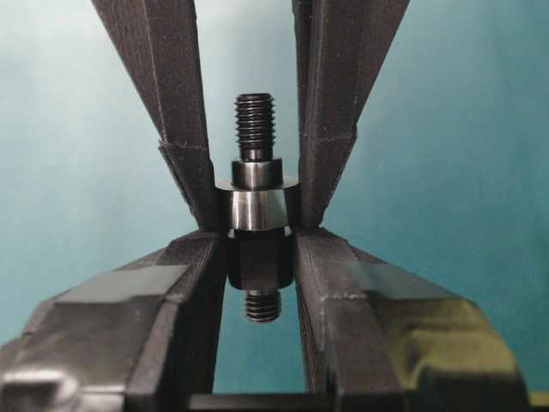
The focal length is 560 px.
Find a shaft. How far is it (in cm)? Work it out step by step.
Position in the image: (256, 124)
Edges: (254, 93), (254, 160)
Size in pixels = 160 - 93 = 67 px
Actual size ≈ 1.6 cm
Distance = focal length * actual size / size in pixels = 560 * 1.6 / 67 = 13.4 cm
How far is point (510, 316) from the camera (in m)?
0.181
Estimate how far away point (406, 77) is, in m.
0.215
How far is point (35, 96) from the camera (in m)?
0.228
